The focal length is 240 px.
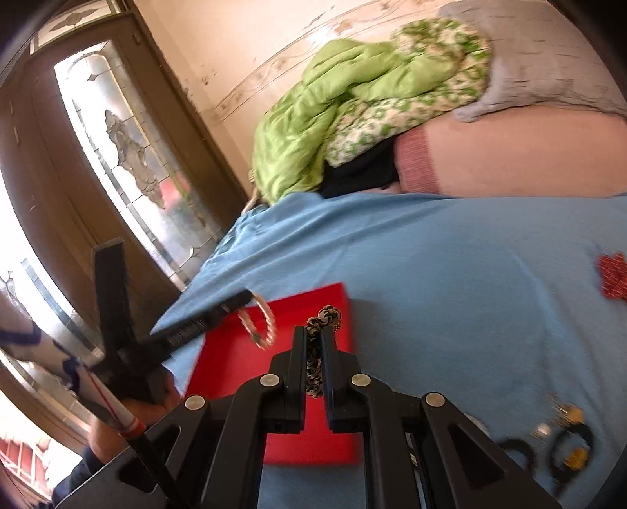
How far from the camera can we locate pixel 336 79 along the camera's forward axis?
467mm

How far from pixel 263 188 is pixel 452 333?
702 millimetres

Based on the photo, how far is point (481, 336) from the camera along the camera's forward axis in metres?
0.21

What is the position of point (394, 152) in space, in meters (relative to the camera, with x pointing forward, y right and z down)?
(0.534, 0.216, -0.301)

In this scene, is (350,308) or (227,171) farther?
(227,171)

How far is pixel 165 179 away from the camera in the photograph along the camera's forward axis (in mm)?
884

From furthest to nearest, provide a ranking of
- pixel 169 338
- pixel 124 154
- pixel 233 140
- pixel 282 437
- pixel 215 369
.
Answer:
pixel 233 140, pixel 124 154, pixel 215 369, pixel 282 437, pixel 169 338

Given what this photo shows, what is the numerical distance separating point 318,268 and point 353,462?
333 millimetres

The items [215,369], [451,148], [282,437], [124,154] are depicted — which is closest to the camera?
[282,437]

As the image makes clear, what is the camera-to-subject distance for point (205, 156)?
1016mm

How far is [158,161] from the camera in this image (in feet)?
2.77

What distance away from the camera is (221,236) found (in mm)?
1131

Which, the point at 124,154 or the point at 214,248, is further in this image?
the point at 214,248

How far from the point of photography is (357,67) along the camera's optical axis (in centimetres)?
43.2

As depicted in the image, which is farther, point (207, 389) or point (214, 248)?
point (214, 248)

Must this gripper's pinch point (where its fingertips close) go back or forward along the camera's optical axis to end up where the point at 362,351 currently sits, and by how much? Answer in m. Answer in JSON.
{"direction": "forward", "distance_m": 0.142}

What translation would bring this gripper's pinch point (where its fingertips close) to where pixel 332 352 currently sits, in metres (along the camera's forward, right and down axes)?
(-0.034, 0.008, -0.003)

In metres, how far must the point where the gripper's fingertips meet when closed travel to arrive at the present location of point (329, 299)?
0.23

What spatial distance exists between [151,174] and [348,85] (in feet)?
2.86

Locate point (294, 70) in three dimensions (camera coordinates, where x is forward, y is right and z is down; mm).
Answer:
(683, -58, -764)

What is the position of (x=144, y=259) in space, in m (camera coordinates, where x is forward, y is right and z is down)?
(0.833, -0.685, -0.043)

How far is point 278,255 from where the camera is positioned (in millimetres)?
536

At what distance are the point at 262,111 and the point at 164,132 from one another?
476 millimetres

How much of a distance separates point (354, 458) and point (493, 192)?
1.769 feet

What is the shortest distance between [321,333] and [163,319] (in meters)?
0.58

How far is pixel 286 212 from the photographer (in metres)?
0.67

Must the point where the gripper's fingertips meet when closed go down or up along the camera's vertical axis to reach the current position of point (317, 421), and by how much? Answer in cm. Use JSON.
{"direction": "down", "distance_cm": 12.3}
